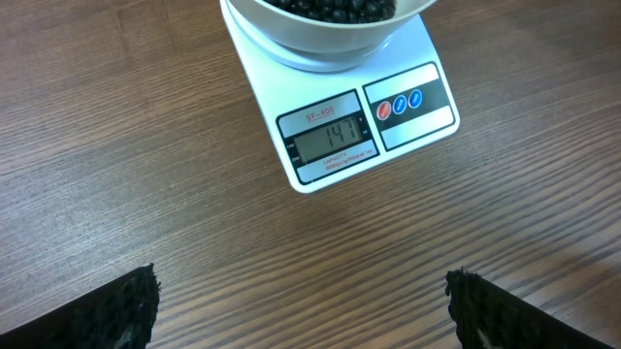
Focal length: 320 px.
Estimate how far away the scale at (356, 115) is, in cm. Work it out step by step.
Actual span ≈ 14.9 cm
Edge pixels: (257, 100), (427, 32)
Span in the image = √((427 - 257)² + (100 - 32)²) = 183 px
Distance from the camera = focal length × actual span / span in the image = 320 × 14.9 / 183 = 26.1 cm
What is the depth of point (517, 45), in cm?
29.5
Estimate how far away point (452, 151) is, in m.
0.274
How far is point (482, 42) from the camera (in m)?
0.290
